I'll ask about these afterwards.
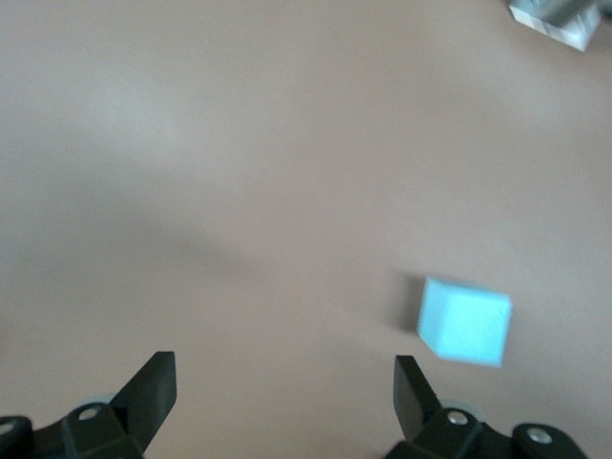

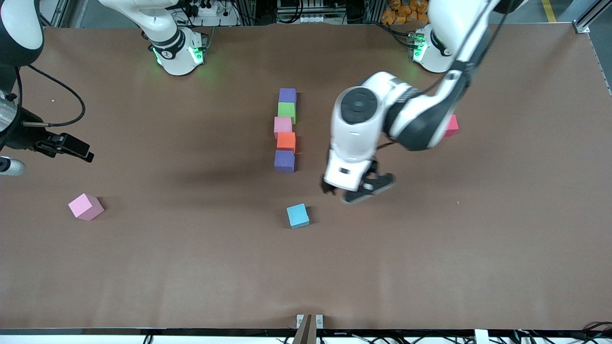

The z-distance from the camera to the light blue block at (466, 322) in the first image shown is 33.5 centimetres.
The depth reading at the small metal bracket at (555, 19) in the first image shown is 36.6 centimetres.
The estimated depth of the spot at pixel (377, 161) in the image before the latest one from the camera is 39.0 centimetres.
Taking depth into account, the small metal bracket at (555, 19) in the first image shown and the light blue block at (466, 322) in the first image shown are 31.2 centimetres apart.
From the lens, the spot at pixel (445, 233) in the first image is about 38.9 centimetres away.
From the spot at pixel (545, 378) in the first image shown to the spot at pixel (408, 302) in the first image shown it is 17.0 centimetres.
